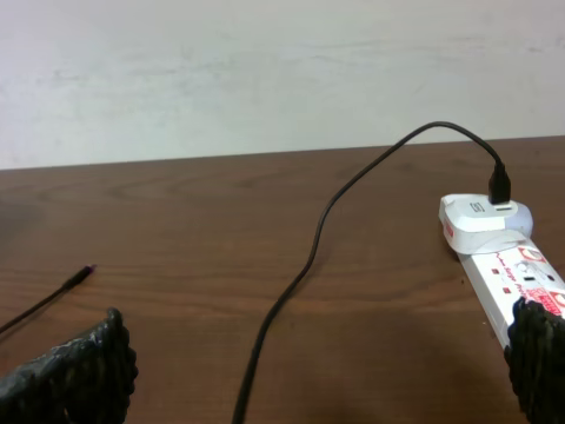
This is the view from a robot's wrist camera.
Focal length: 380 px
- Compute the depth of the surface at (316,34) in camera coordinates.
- 0.515 m
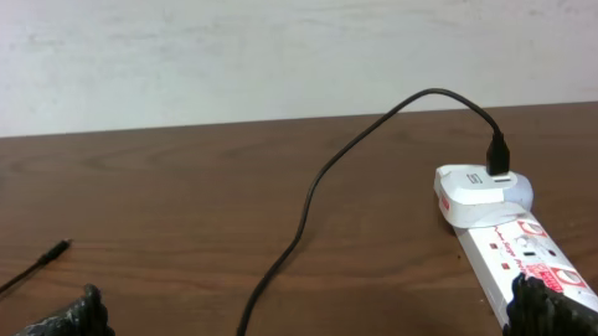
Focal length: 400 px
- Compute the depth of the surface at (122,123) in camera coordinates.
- 0.628 m
